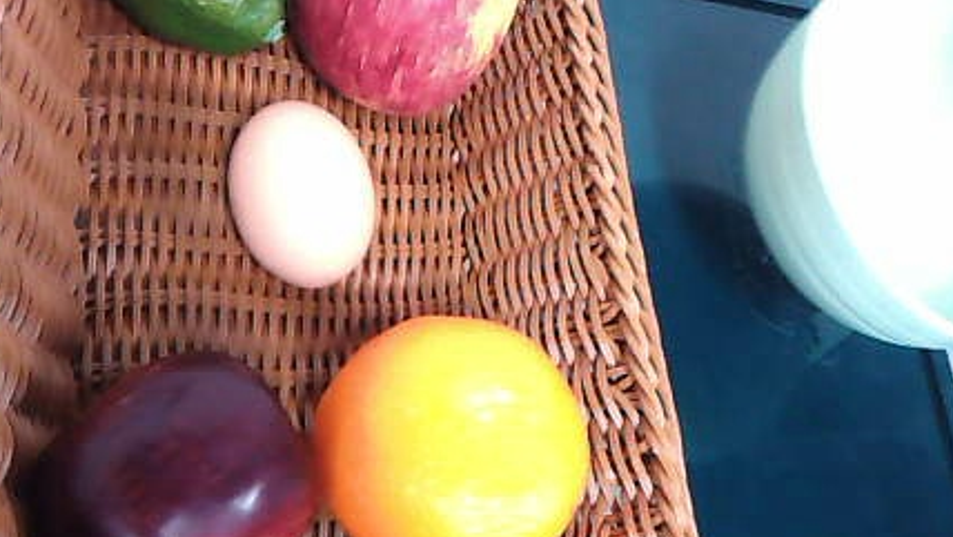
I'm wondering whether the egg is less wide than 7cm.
Yep

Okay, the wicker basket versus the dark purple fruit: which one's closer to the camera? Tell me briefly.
Looks like the dark purple fruit.

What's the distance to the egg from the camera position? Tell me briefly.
About 29.6cm from the camera.

